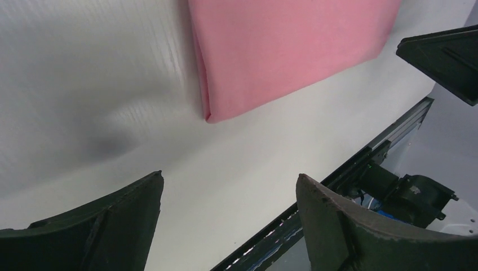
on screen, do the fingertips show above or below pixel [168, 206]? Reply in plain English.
The fingertips appear above pixel [168, 206] in the picture.
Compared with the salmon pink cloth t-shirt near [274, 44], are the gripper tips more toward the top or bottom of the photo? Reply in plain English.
The gripper tips are nearer the bottom of the photo than the salmon pink cloth t-shirt near [274, 44].
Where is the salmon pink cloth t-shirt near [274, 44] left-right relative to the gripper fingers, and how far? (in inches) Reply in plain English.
I need to move sideways to line up with the salmon pink cloth t-shirt, and the move is 1.3in to the right.
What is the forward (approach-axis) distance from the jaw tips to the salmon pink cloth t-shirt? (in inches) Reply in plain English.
Ignoring sideways offset, the salmon pink cloth t-shirt is ahead of the fingertips along the tool axis by 3.8in.
